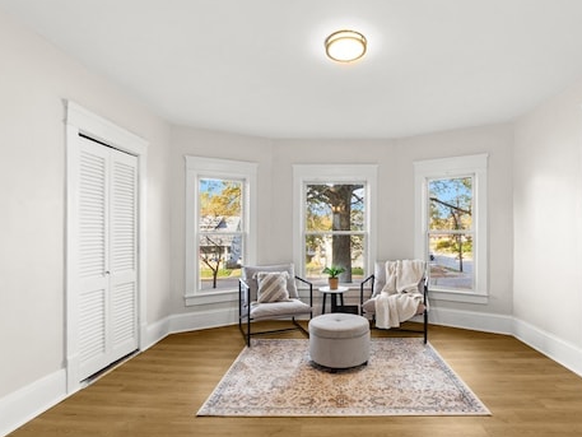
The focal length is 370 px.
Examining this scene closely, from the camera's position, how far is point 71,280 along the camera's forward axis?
3055 millimetres

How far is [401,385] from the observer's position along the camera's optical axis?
288 centimetres

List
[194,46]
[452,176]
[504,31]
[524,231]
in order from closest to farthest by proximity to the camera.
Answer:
[504,31], [194,46], [524,231], [452,176]

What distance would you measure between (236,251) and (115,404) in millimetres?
2571

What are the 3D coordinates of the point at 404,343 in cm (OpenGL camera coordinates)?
(127, -138, -397)

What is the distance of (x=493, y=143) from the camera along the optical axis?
4378 millimetres

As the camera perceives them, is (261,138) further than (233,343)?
Yes

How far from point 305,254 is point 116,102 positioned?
9.49 feet

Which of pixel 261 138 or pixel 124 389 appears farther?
pixel 261 138

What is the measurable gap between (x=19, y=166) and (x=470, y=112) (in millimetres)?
4091

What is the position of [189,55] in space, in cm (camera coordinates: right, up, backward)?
(-76, 124, -295)

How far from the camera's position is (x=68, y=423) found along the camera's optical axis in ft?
8.42

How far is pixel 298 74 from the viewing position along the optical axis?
3193mm

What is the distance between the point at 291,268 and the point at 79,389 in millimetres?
2575

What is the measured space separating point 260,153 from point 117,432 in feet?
12.1

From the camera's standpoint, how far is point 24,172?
105 inches

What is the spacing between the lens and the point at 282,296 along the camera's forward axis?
4.43 m

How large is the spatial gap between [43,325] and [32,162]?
3.73ft

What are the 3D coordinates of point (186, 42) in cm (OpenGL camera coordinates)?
(-72, 125, -275)

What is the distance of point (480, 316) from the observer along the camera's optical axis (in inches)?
174

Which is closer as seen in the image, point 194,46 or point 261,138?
point 194,46

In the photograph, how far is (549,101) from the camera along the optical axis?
3489 mm

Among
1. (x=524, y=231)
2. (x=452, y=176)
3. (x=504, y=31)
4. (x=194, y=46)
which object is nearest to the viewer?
(x=504, y=31)
